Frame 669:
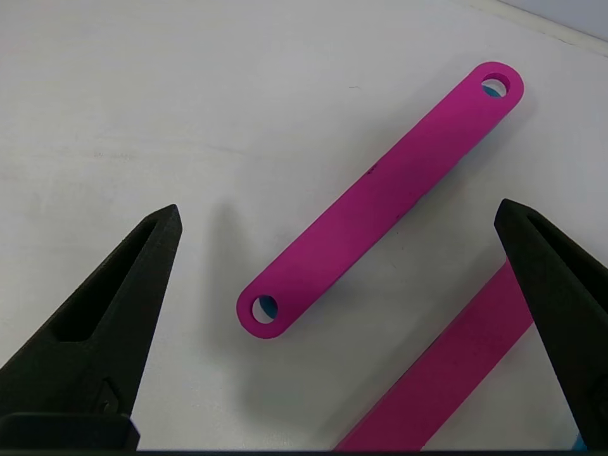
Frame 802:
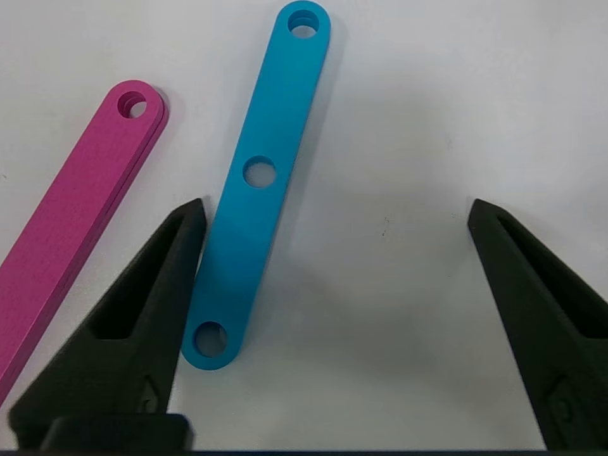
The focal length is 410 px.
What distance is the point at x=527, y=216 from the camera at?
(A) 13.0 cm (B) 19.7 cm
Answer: (A)
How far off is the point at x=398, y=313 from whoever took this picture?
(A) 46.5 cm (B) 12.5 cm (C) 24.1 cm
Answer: (B)
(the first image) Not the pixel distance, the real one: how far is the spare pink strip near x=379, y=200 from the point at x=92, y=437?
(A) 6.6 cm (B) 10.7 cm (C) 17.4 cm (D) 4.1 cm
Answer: (B)
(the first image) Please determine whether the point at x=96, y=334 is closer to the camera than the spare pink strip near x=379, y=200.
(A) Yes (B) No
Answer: (A)
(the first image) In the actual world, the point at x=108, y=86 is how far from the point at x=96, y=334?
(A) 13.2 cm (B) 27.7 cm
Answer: (A)
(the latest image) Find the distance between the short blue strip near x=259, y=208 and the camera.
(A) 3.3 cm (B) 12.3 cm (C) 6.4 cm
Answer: (B)
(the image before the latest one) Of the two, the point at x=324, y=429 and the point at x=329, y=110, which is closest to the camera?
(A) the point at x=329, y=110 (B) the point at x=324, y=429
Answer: (B)
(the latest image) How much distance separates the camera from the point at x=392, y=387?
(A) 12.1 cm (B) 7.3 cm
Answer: (A)
